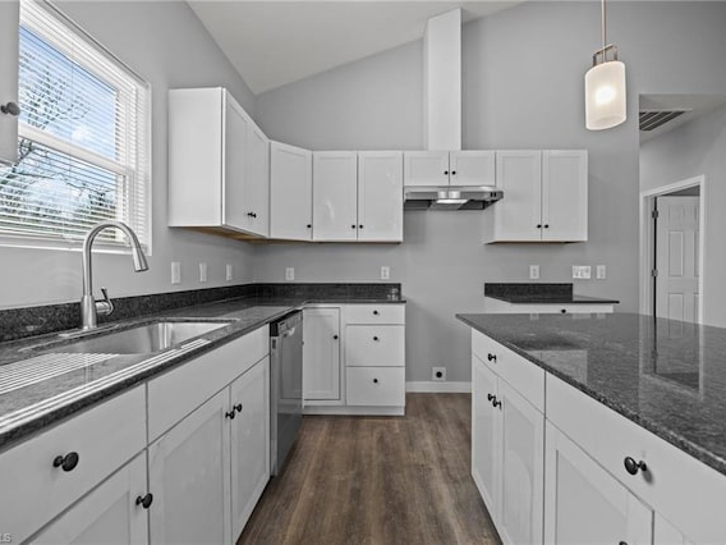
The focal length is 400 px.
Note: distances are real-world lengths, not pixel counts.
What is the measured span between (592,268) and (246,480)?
3.56 meters

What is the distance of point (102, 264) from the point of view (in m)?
1.78

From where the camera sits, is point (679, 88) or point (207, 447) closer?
point (207, 447)

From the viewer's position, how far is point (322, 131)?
392 cm

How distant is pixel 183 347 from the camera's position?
4.12ft

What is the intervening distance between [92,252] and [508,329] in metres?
1.82

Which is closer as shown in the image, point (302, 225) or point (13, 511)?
point (13, 511)

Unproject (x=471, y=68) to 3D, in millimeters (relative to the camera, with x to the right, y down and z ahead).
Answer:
(1047, -1974, 3825)

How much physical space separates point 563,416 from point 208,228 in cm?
216

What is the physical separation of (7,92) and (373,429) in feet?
9.09

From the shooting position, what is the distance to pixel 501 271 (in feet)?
12.6

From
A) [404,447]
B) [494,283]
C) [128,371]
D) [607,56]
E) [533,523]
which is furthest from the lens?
[494,283]

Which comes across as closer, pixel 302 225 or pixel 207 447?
pixel 207 447

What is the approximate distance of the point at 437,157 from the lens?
3.49 m

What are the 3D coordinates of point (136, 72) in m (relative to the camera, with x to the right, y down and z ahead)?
(-1.17, -1.03, 2.05)

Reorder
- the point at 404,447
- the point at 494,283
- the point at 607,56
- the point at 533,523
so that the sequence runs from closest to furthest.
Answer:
1. the point at 533,523
2. the point at 607,56
3. the point at 404,447
4. the point at 494,283

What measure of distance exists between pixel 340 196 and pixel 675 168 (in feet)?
13.4

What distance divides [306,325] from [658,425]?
9.07ft

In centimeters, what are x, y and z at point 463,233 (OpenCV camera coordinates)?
(98, -38, 386)

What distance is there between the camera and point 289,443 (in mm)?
2450

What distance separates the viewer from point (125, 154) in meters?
2.05

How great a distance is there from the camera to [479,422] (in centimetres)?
195

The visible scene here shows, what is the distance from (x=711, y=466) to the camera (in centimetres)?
56
